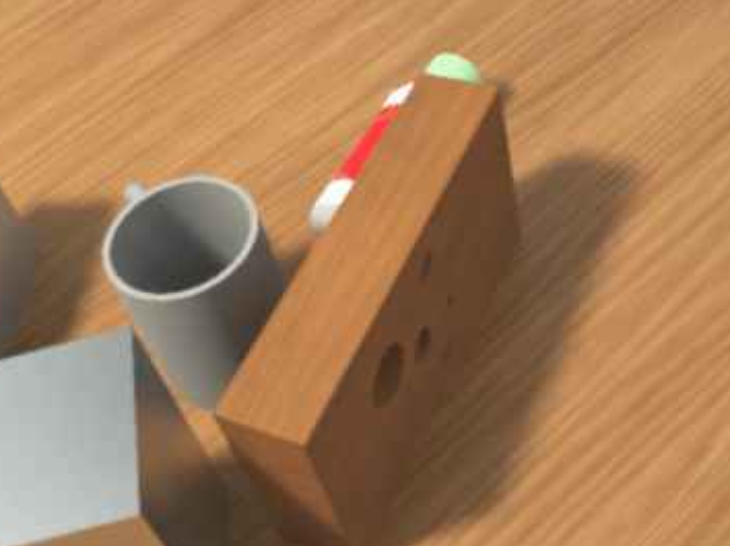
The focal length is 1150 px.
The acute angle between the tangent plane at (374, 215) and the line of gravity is 90°.
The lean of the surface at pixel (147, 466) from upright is 1°.
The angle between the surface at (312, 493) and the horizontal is 90°.
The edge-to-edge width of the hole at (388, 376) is 26 mm.
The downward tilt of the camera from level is 50°.
